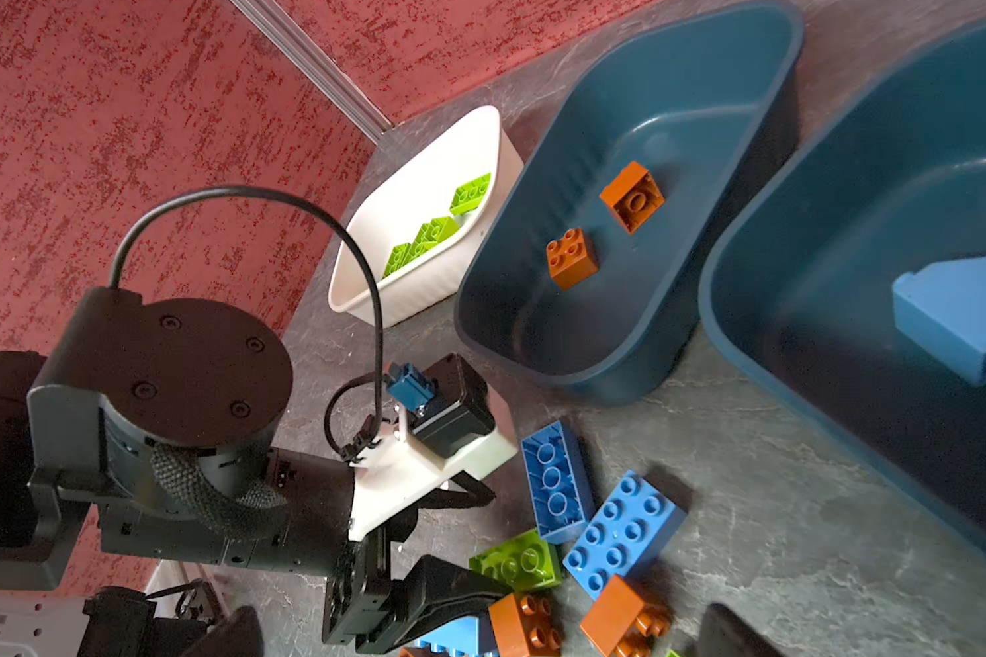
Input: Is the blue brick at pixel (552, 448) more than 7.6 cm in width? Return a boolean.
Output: False
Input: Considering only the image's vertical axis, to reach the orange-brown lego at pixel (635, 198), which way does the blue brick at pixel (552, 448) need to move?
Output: up
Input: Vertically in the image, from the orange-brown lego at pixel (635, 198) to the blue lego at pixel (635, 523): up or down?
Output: down
